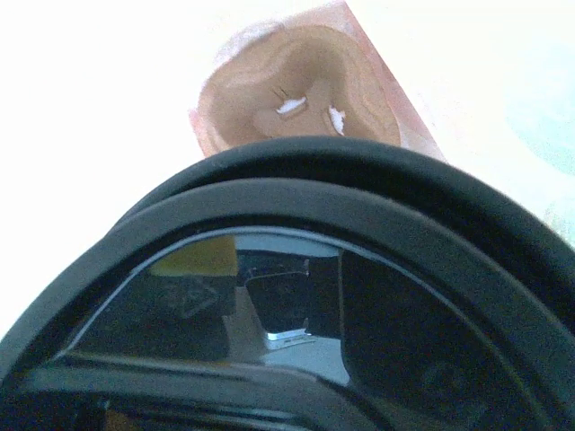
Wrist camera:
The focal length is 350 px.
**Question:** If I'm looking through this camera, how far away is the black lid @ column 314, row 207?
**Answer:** approximately 1.9 in

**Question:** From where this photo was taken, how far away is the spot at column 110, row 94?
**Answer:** approximately 10.0 in

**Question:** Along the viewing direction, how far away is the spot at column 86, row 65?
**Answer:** approximately 10.0 in

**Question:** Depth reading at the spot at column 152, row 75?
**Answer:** approximately 9.7 in

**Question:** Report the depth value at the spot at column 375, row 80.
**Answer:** approximately 8.9 in

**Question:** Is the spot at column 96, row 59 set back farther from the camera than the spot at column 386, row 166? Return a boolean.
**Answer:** true

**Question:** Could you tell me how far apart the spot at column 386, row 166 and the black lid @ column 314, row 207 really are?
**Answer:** approximately 0.9 in

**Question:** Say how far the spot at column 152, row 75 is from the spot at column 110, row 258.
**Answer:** approximately 9.1 in

